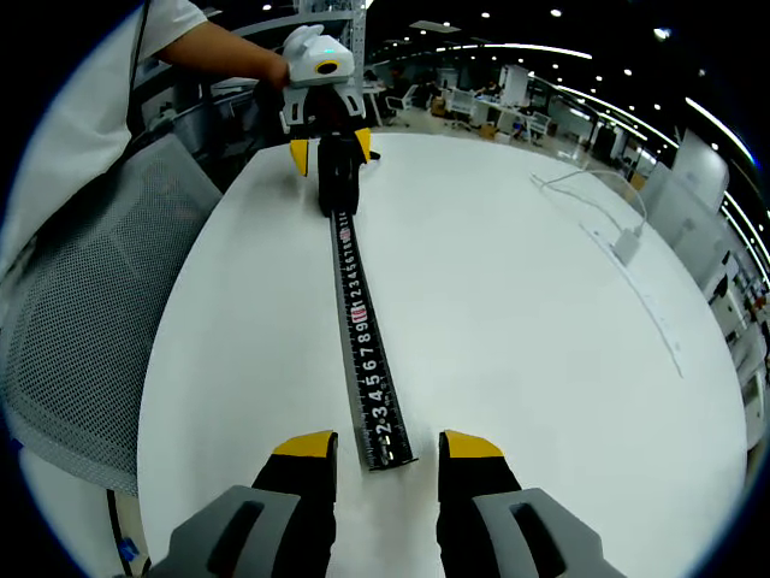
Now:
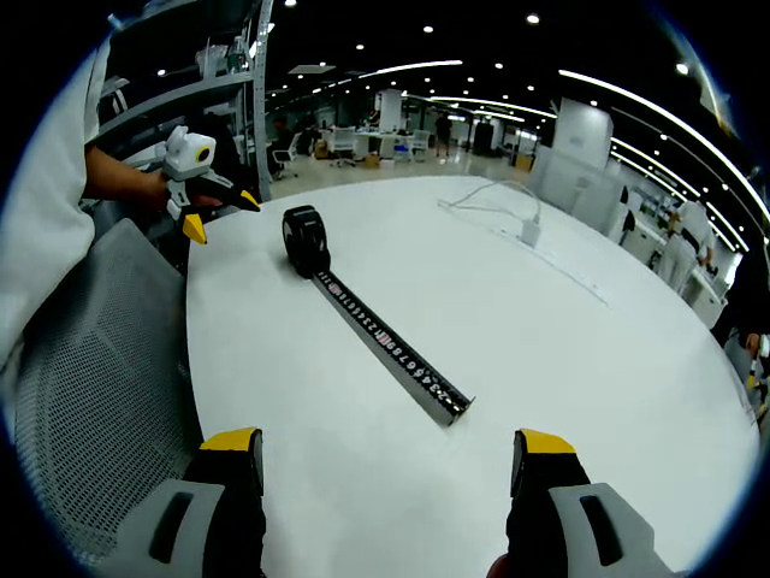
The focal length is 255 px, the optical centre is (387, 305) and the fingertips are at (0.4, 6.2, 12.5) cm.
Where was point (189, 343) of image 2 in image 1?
[188, 260]
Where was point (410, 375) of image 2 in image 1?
[359, 379]
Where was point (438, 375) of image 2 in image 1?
[394, 396]
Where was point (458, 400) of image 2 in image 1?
[398, 447]
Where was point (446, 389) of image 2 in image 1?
[393, 422]
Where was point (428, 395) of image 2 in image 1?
[363, 421]
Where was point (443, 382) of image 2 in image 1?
[394, 410]
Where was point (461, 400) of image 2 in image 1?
[402, 449]
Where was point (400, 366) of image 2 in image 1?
[354, 361]
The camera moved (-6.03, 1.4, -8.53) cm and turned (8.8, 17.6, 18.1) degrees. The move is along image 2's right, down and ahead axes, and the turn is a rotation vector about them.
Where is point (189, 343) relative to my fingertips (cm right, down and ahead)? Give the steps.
Match in image 1: (188, 260)
Lens distortion: too large to triangulate
Depth ≈ 23.3 cm
Right of the camera ≈ -23.5 cm
Down from the camera ≈ 4.5 cm
From the fingertips = (right, down, depth) − fingertips = (-23.5, 4.5, 23.3) − (0.4, 6.2, 12.5) = (-23.9, -1.7, 10.8) cm
Is that point where the fingertips would close? no
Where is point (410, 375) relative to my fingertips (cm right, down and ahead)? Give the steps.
Match in image 1: (359, 379)
Lens distortion: small
With the camera's turn undone = (359, 379) rotated by (-8.8, -17.6, -18.1) degrees = (307, 450)
Disparity in x = 307 − 410 = -103 px
Pixels from centre = 307 − 387 = -80 px
Depth = (focal length × move right − pixels from centre × move ahead) ÷ disparity = (255 × (-6.03) − (-80) × (-8.53)) ÷ (-103) = (-1537.65 − 682.4) ÷ (-103) = -2220.05 ÷ (-103) = 21.6 cm
Right of the camera ≈ 2.0 cm
Down from the camera ≈ 6.1 cm
From the fingertips = (right, down, depth) − fingertips = (2.0, 6.1, 21.6) − (0.4, 6.2, 12.5) = (1.6, -0.1, 9.1) cm
Is that point where the fingertips would close? no
